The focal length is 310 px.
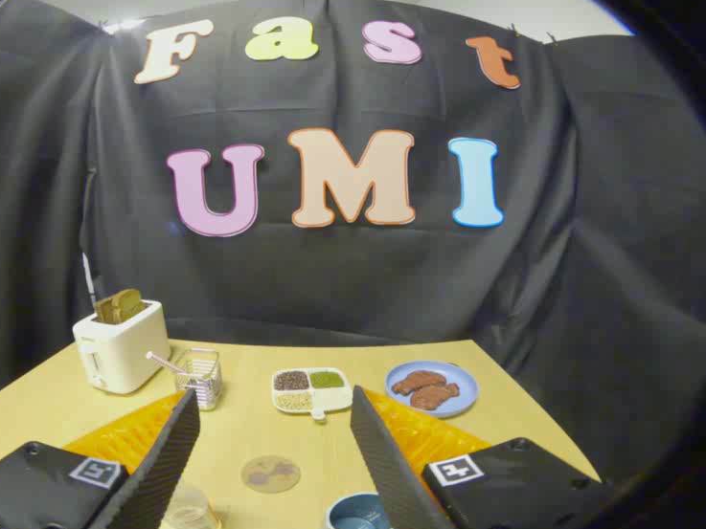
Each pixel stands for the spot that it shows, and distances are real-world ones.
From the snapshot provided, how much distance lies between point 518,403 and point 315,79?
1023mm

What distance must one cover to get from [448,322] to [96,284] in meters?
1.120

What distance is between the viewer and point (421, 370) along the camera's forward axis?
626 millimetres

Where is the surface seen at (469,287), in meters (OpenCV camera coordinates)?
(0.367, 0.078, 0.930)

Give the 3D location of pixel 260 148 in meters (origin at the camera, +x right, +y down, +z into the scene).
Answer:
(-0.236, -0.363, 0.769)

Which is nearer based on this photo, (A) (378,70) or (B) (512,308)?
(A) (378,70)

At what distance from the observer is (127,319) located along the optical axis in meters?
0.459

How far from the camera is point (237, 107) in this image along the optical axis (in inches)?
28.43

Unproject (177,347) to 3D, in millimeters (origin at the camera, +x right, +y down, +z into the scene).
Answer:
(-412, 233, 644)

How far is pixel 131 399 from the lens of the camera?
420 mm

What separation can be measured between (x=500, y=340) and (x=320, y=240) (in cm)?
70.8

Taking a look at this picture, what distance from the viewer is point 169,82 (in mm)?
671

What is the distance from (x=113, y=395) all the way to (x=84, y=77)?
1153 millimetres

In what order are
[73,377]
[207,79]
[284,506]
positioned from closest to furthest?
[284,506] → [73,377] → [207,79]

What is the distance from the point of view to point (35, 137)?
0.484 metres

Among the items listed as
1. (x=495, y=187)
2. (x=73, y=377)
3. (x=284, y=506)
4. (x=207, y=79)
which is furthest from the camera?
(x=495, y=187)

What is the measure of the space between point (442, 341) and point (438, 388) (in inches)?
15.54

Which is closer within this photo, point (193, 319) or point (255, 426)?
point (255, 426)

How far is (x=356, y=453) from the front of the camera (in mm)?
398

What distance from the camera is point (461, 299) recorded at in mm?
930

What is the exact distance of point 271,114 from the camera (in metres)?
0.744

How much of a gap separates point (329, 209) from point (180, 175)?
0.440 meters
